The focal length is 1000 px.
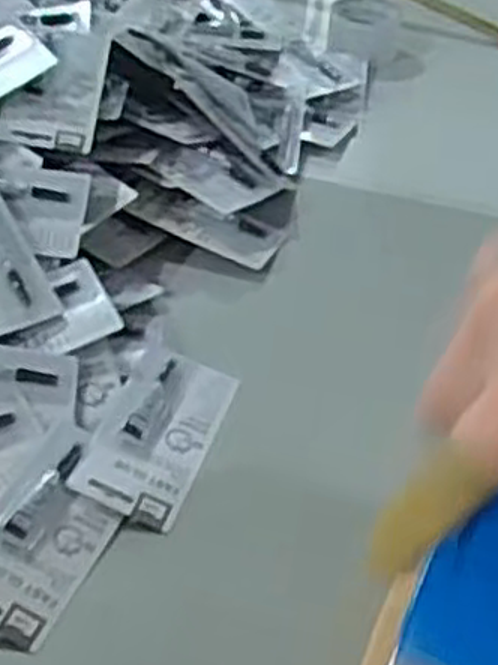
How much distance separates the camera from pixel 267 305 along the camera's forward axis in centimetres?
85.7

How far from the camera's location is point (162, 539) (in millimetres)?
674

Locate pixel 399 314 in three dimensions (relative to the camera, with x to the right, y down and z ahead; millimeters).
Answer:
(127, -15, 853)

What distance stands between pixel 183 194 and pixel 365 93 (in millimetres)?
330

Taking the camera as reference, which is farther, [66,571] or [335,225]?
[335,225]

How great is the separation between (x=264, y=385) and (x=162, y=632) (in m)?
0.230

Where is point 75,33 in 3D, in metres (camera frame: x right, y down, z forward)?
(-0.158, -0.270, 0.940)

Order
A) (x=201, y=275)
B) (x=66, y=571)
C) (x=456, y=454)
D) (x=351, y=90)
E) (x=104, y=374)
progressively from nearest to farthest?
1. (x=456, y=454)
2. (x=66, y=571)
3. (x=104, y=374)
4. (x=201, y=275)
5. (x=351, y=90)

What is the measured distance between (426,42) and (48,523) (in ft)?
2.745

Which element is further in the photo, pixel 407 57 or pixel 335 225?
pixel 407 57

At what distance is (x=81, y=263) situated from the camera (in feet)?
2.566

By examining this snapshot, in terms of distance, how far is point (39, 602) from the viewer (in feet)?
2.042

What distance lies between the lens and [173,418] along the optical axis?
0.740 metres

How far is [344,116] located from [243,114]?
0.151m

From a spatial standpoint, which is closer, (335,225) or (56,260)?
(56,260)

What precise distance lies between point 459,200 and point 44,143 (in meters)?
0.552

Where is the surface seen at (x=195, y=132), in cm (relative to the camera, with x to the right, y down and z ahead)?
(-5.0, -18.5, 95.7)

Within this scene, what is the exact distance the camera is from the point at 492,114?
1.247 meters

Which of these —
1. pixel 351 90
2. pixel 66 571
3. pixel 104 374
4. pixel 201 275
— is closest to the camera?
pixel 66 571

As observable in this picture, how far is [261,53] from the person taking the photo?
3.751 feet

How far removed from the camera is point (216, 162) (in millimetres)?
948

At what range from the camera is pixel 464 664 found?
0.915ft

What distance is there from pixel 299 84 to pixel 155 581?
634 millimetres
